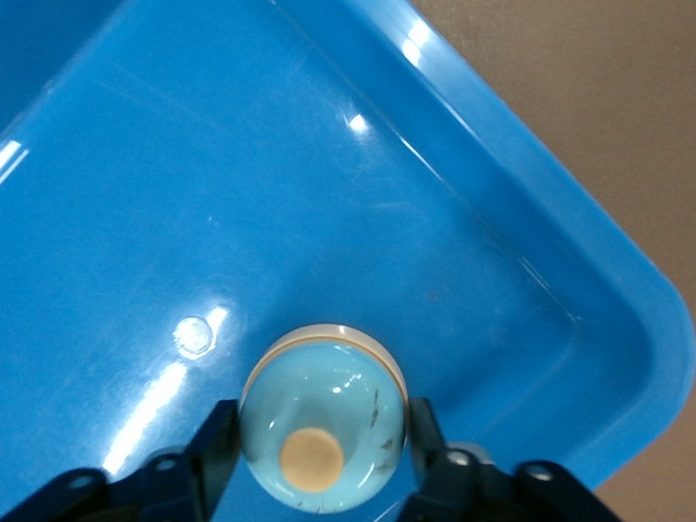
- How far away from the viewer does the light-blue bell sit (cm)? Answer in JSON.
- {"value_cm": 13.0}
